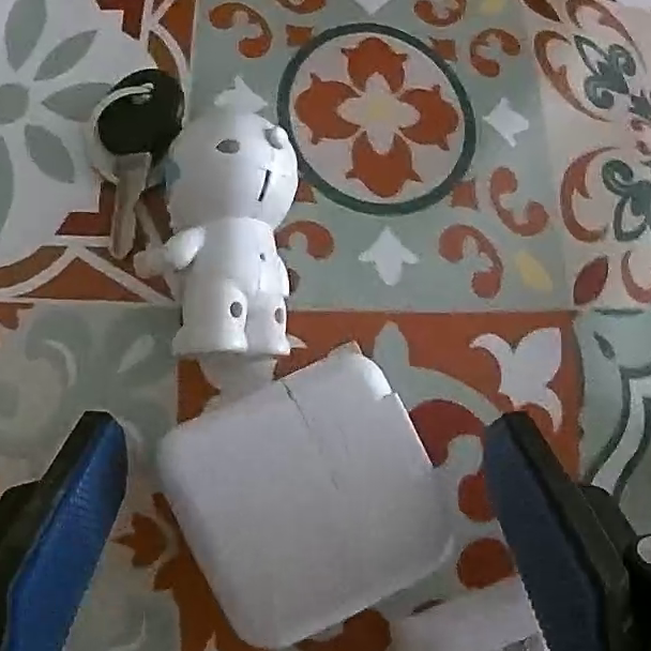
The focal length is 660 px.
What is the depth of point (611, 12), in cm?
18.3
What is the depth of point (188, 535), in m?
0.103
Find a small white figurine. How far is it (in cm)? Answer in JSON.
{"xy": [232, 162], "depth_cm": 12.3}
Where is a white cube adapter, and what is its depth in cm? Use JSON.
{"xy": [303, 490], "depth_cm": 10.5}
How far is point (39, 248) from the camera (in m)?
0.139
